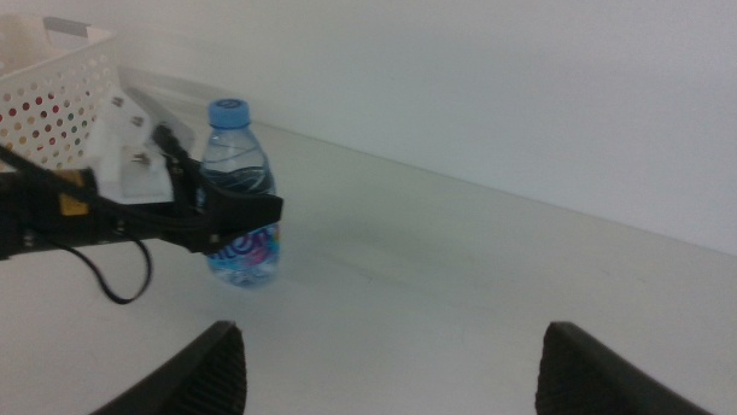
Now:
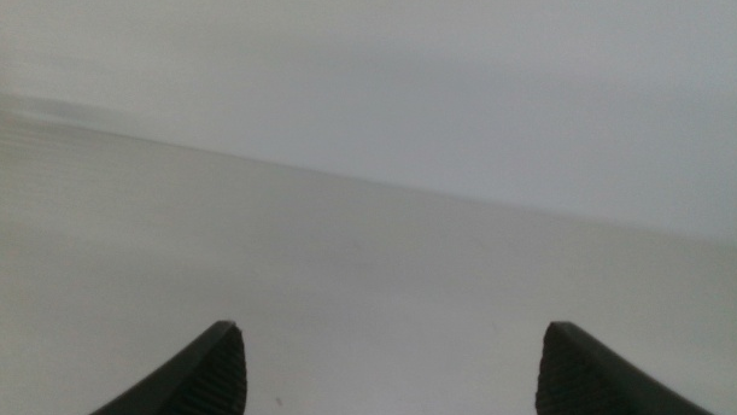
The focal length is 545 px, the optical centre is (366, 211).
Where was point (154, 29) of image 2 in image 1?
[299, 27]
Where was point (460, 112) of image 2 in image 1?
[604, 142]
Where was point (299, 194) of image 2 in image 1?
[420, 207]
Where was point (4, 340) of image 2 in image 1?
[144, 322]
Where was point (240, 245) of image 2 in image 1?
[360, 255]
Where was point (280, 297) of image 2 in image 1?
[397, 317]
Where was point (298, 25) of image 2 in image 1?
[442, 36]
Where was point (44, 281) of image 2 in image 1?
[181, 267]
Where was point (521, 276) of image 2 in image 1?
[655, 333]
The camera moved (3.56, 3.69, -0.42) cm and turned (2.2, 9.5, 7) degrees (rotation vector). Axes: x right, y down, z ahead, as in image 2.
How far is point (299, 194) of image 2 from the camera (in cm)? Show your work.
In image 1: (420, 207)
Lens distortion: small
Without the rotation = (420, 207) rotated by (-2.2, -9.5, -7) degrees = (330, 227)
Shift in y = 227 − 194 = 33 px
Pixels from centre = 227 − 211 = 16 px
Depth = (focal length × move down − pixels from centre × move ahead) / shift = (545 × 3.69 − 16 × (-0.42)) / 33 = (2011.05 − (-6.72)) / 33 = 2017.77 / 33 = 61.1 cm
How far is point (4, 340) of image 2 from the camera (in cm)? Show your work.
In image 1: (144, 322)
Lens distortion: small
Without the rotation = (144, 322) rotated by (-2.2, -9.5, -7) degrees = (46, 389)
Shift in y = 389 − 340 = 49 px
Pixels from centre = 389 − 211 = 178 px
Depth = (focal length × move down − pixels from centre × move ahead) / shift = (545 × 3.69 − 178 × (-0.42)) / 49 = (2011.05 − (-74.76)) / 49 = 2085.81 / 49 = 42.6 cm
